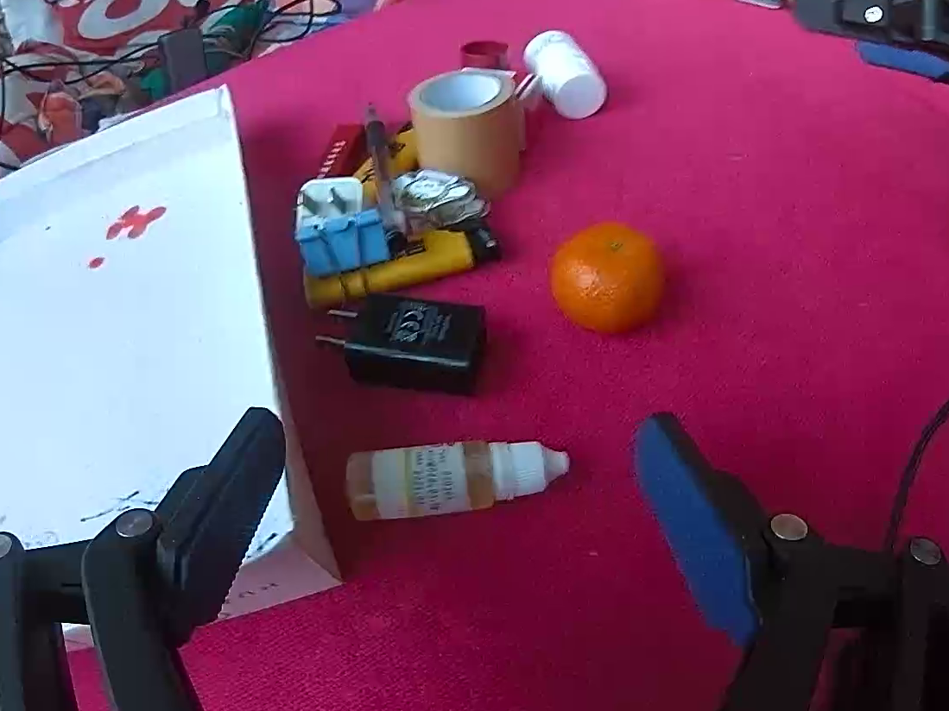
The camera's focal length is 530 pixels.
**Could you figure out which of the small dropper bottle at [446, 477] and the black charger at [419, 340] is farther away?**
The black charger

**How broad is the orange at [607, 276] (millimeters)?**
41 mm

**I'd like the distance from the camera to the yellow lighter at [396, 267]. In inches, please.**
8.1 in

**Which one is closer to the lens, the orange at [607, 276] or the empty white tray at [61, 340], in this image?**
The orange

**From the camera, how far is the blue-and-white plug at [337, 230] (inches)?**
7.6 in

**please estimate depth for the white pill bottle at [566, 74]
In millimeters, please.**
281 mm

